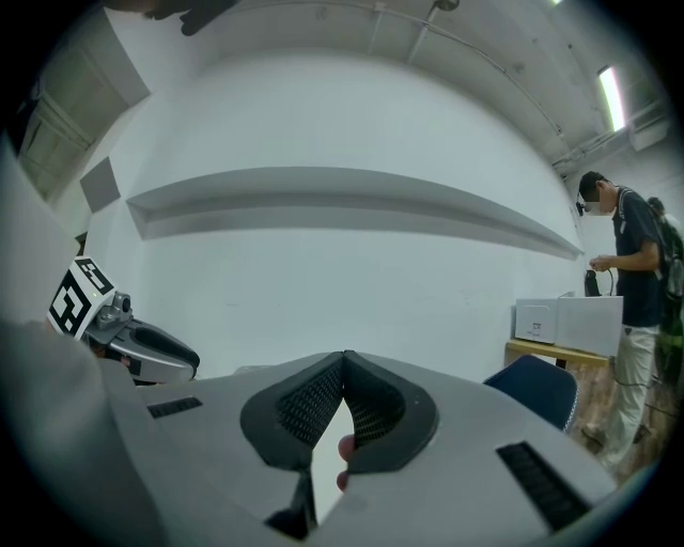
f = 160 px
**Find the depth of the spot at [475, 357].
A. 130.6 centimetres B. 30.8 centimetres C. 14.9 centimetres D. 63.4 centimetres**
D.

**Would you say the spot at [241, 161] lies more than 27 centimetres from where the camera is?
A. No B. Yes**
B.

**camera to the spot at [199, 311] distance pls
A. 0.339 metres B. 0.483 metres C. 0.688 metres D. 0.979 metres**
B.

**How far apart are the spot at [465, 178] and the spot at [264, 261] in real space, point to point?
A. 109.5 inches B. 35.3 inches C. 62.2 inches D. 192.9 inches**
B.

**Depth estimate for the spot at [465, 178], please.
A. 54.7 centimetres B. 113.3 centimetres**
A.

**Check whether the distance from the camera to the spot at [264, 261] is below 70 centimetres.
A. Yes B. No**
A.

